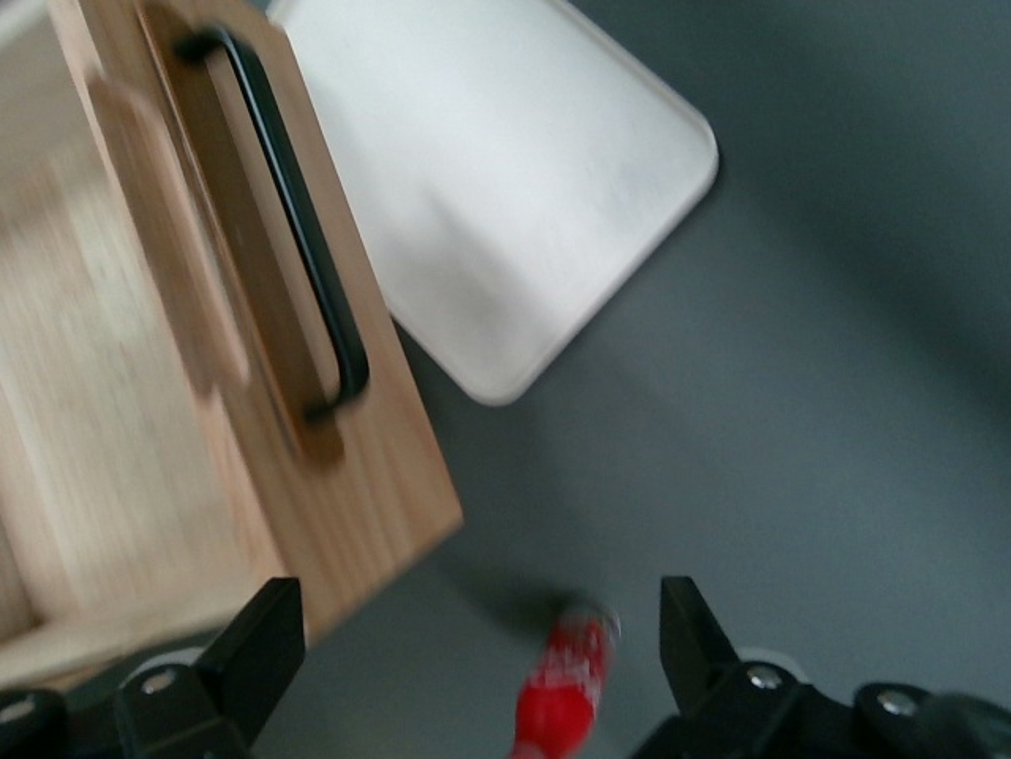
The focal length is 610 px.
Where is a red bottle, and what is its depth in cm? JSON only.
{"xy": [559, 696], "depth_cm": 38.3}
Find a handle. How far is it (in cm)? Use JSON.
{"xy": [201, 43], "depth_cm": 24.6}
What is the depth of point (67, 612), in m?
0.379
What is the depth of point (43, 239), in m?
0.354
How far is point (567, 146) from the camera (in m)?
0.461
